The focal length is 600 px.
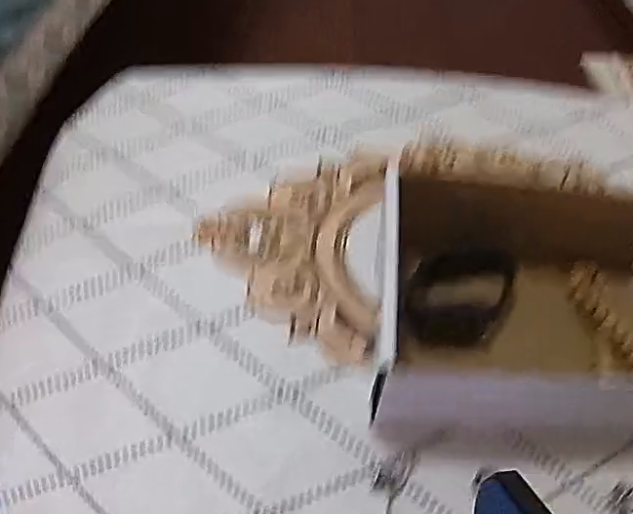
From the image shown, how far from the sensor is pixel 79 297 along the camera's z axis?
351 mm

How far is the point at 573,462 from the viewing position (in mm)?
291

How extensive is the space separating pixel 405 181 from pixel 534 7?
4.613 feet

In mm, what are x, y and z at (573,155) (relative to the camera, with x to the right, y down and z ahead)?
(202, -80, 433)

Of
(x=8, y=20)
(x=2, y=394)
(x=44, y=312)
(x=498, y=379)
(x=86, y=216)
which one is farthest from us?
(x=8, y=20)

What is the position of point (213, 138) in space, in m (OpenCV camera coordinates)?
(-0.076, -0.090, 0.439)

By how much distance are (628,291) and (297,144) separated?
252 millimetres

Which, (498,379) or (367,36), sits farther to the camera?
(367,36)

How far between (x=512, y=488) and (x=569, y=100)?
45.1 cm

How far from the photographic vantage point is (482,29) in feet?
4.451

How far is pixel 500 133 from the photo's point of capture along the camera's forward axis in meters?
0.445

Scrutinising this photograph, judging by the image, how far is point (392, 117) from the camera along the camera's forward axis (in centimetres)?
45.2

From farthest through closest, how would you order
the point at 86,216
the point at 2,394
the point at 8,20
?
the point at 8,20 > the point at 86,216 > the point at 2,394

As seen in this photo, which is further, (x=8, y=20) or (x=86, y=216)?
(x=8, y=20)

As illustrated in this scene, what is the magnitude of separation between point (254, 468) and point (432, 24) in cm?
130.5

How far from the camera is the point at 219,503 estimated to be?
27.8cm

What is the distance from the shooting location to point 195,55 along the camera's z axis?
50.12 inches

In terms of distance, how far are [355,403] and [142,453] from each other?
11.6 centimetres

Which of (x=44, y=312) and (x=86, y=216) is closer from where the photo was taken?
(x=44, y=312)

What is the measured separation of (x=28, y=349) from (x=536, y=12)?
1.522m

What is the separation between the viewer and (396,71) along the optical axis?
123.9 cm

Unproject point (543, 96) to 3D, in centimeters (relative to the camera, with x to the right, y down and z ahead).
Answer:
(19.7, -13.8, 47.6)

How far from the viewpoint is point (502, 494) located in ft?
0.335
